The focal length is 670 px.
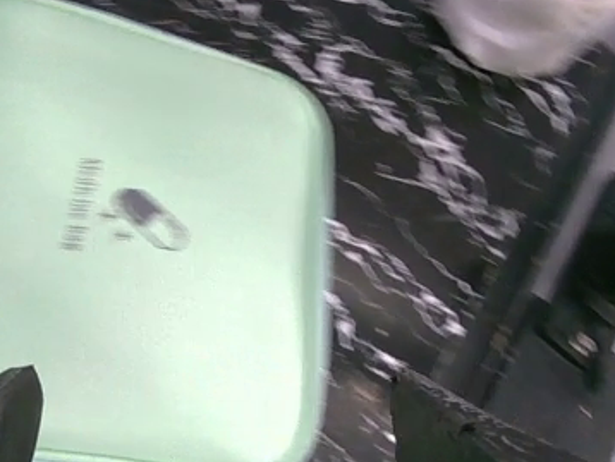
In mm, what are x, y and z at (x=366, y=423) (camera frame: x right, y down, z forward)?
(41, 134, 464)

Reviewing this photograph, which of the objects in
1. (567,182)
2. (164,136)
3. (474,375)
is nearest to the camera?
(164,136)

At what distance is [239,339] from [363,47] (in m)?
0.341

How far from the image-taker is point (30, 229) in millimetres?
310

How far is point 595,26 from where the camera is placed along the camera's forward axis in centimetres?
60.2

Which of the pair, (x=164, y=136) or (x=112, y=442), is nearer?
(x=112, y=442)

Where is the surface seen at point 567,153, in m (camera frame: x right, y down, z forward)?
(0.237, -0.069, 0.662)

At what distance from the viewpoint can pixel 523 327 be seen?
1.825ft

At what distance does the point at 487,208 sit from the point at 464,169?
0.038 meters

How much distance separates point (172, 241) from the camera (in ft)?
1.112

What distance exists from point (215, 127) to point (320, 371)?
0.480 feet

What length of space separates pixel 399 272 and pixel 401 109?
148mm

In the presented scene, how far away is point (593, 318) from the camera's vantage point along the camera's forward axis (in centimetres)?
58.2

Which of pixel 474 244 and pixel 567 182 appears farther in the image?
pixel 567 182

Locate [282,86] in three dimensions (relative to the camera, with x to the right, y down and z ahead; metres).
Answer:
(-0.016, -0.086, 0.415)

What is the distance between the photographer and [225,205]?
362 mm

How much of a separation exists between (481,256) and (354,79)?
7.06 inches

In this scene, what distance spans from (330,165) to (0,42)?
266mm

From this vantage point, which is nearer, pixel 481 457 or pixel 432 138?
pixel 481 457

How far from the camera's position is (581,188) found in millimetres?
652

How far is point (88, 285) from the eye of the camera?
1.023 ft

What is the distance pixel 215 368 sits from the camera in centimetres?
33.0

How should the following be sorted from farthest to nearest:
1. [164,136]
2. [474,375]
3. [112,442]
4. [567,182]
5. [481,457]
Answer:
[567,182]
[474,375]
[164,136]
[112,442]
[481,457]
